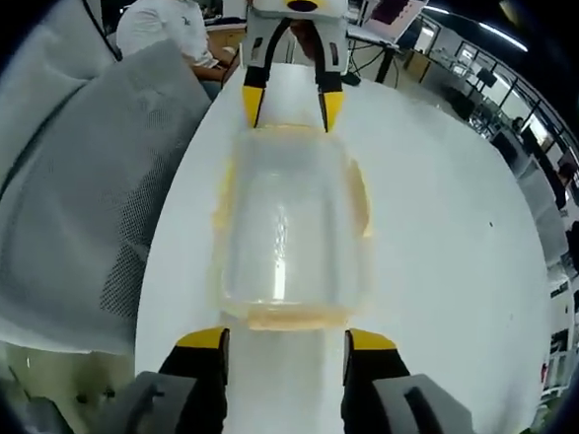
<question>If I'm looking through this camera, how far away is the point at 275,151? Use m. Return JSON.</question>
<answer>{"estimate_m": 0.281}</answer>
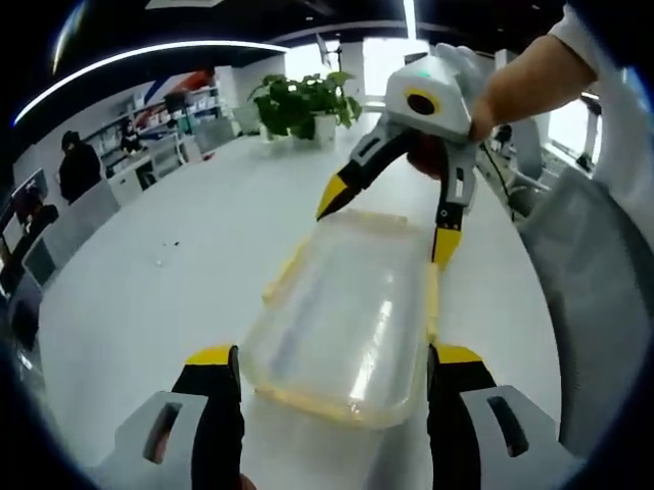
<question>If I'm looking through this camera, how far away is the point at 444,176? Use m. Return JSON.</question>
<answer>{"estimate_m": 0.165}</answer>
